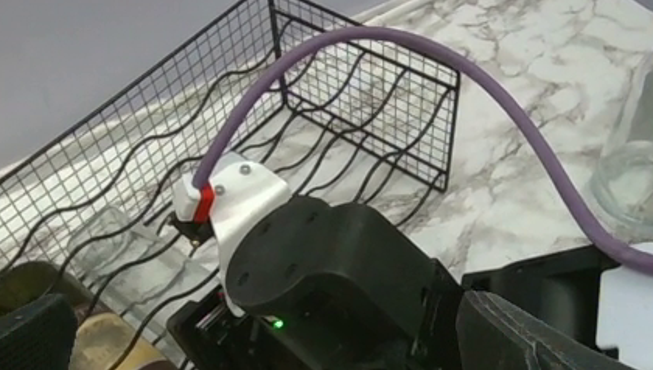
**Question:** Estimate the camera's range to the spot at pixel [607, 3].
**Answer:** Somewhere near 31.3 in.

**Question:** Which of the spot at pixel [493, 363] or the spot at pixel [580, 146] is the shorter distance from the camera?
**Answer:** Pretty sure it's the spot at pixel [493, 363].

**Question:** From the spot at pixel [608, 52], how far is the spot at pixel [164, 58]?
**Answer:** Around 18.6 in.

**Question:** Give me the range from the camera to the spot at pixel [164, 58].
**Answer:** Close to 27.3 in.

**Question:** Depth reading at the spot at pixel [608, 52]?
**Answer:** I'd say 29.2 in.

**Question:** What distance is the spot at pixel [44, 112] from the camera at?
**Answer:** Maybe 25.7 in.

